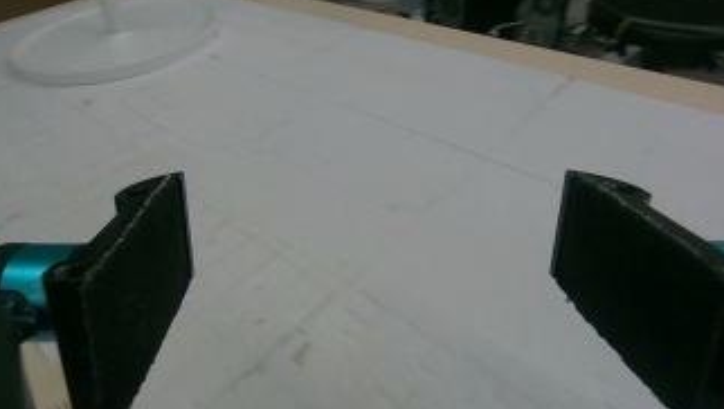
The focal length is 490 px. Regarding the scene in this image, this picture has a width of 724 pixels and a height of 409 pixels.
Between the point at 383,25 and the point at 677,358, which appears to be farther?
the point at 383,25

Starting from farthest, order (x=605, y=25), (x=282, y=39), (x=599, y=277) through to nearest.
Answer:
(x=605, y=25), (x=282, y=39), (x=599, y=277)

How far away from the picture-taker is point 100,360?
0.216ft

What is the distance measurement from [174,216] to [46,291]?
0.030 metres

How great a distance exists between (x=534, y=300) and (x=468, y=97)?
18.0 cm

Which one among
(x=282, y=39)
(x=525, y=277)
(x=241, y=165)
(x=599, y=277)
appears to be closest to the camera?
(x=599, y=277)

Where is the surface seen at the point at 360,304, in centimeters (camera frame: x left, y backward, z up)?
(0.1, -21.6, -4.3)

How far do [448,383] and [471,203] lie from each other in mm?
106

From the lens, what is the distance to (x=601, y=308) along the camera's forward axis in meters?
0.093

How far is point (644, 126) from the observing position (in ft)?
1.040

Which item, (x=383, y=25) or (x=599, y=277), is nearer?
(x=599, y=277)

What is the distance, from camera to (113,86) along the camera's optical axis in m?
0.399

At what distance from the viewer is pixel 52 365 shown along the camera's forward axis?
19.3 cm

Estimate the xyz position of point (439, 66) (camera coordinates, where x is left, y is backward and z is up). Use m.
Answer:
(-0.062, -0.398, 0.112)

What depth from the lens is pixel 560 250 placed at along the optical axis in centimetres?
10.6

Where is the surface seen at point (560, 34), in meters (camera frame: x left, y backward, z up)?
(-0.657, -1.650, 0.565)

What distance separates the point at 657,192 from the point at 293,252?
192 millimetres

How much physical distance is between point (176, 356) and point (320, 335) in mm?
60

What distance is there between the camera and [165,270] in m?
0.086

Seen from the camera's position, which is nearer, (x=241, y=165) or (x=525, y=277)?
(x=525, y=277)

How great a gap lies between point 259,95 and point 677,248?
13.27 inches

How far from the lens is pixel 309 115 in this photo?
0.345 metres

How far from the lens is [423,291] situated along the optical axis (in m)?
0.221
